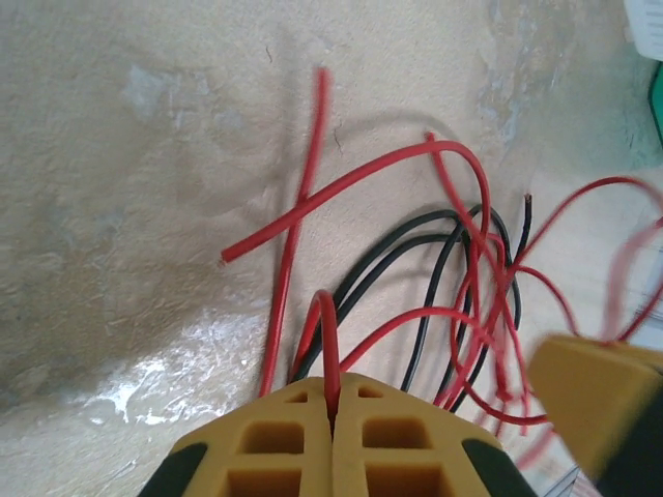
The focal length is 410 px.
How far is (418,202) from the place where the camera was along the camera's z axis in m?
0.15

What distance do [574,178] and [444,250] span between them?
15.0cm

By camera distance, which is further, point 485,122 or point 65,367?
point 485,122

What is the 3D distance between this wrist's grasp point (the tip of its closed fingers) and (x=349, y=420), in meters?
0.03

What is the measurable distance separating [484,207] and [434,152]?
47 mm

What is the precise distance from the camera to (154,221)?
8.8 centimetres

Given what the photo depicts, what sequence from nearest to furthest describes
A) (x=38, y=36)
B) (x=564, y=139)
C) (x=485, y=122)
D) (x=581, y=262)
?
(x=38, y=36) → (x=485, y=122) → (x=564, y=139) → (x=581, y=262)

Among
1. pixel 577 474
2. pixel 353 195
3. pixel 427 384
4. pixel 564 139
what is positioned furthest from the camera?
pixel 577 474

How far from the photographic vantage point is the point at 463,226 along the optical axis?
0.17 m

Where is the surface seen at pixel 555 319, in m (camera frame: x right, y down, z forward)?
(0.182, 0.059, 0.320)

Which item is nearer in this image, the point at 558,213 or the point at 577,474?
the point at 558,213

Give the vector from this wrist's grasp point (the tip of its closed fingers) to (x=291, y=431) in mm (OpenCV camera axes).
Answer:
(-7, -1, -22)

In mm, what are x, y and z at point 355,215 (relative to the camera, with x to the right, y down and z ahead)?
(9, -10, 130)

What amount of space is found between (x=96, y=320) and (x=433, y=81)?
0.12 metres

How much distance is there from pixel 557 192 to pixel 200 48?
23.1 cm

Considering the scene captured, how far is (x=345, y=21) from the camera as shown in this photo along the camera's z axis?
4.18 inches

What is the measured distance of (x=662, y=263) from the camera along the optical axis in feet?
2.07

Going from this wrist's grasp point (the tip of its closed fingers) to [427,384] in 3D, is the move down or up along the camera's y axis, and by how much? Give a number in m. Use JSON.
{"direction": "down", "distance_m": 0.034}

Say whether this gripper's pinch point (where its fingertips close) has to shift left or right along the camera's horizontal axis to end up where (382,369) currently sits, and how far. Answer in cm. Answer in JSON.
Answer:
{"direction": "right", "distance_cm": 2.2}

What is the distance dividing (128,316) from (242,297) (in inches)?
1.14

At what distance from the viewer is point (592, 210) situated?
0.993 feet

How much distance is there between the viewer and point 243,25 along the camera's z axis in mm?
88

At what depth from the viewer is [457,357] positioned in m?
0.20

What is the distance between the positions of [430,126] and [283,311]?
0.271 feet

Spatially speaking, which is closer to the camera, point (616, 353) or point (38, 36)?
point (38, 36)

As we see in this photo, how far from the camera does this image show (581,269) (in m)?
0.33

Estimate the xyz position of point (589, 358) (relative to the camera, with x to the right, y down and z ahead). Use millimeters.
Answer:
(80, 34, 122)
